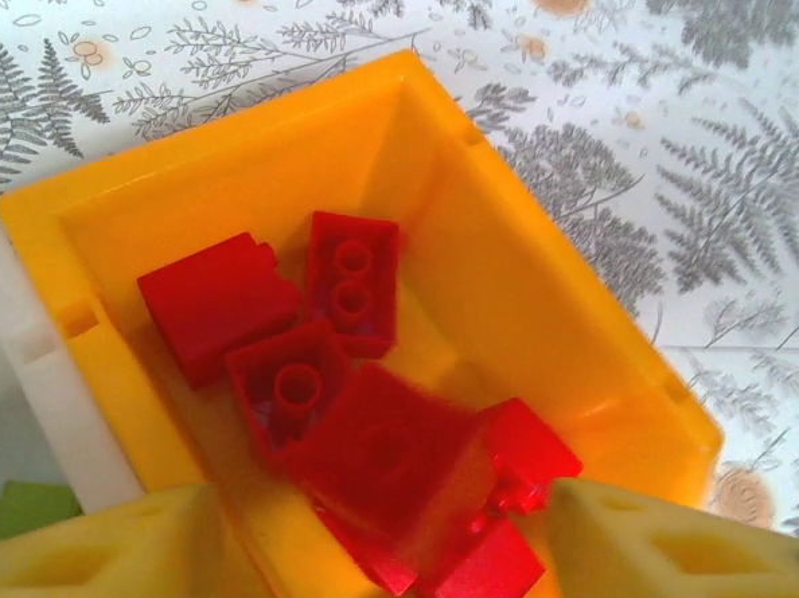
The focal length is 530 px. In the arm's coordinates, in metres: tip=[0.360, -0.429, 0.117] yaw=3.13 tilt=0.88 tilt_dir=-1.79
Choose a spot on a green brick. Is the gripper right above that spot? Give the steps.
Green brick: pixel (28, 505)
Where the gripper would land: (326, 517)
Error right in the picture ≈ -0.079 m
Error up in the picture ≈ 0.003 m
Picture right, in the arm's axes = (cos(yaw), sin(yaw)) = (cos(3.13), sin(3.13)) = (-1.000, 0.012)
Picture up, in the arm's axes = (-sin(yaw), cos(yaw)) = (-0.012, -1.000)
Move = error right · picture right + error up · picture up = -0.079 · (-1.000, 0.012) + 0.003 · (-0.012, -1.000) = (0.079, -0.004) m
New position = tip + move = (0.360, -0.429) + (0.079, -0.004) = (0.439, -0.433) m
Length of the move = √(0.079² + (-0.004)²) = 0.079 m
Lined up (within 0.02 m)? 0.079 ≥ 0.02, so no
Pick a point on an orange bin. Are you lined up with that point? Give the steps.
Orange bin: pixel (507, 315)
Where the gripper would land: (326, 517)
Error right in the picture ≈ 0.052 m
Error up in the picture ≈ 0.060 m
Picture right, in the arm's axes = (cos(yaw), sin(yaw)) = (cos(3.13), sin(3.13)) = (-1.000, 0.012)
Picture up, in the arm's axes = (-sin(yaw), cos(yaw)) = (-0.012, -1.000)
Move = error right · picture right + error up · picture up = 0.052 · (-1.000, 0.012) + 0.060 · (-0.012, -1.000) = (-0.053, -0.059) m
New position = tip + move = (0.360, -0.429) + (-0.053, -0.059) = (0.307, -0.488) m
Length of the move = √((-0.053)² + (-0.059)²) = 0.079 m
Lined up (within 0.02 m)? 0.079 ≥ 0.02, so no
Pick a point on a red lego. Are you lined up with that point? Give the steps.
Red lego: pixel (221, 299)
Where the gripper would land: (326, 517)
Error right in the picture ≈ -0.037 m
Error up in the picture ≈ 0.063 m
Picture right, in the arm's axes = (cos(yaw), sin(yaw)) = (cos(3.13), sin(3.13)) = (-1.000, 0.012)
Picture up, in the arm's axes = (-sin(yaw), cos(yaw)) = (-0.012, -1.000)
Move = error right · picture right + error up · picture up = -0.037 · (-1.000, 0.012) + 0.063 · (-0.012, -1.000) = (0.036, -0.063) m
New position = tip + move = (0.360, -0.429) + (0.036, -0.063) = (0.396, -0.492) m
Length of the move = √(0.036² + (-0.063)²) = 0.073 m
Lined up (within 0.02 m)? 0.073 ≥ 0.02, so no
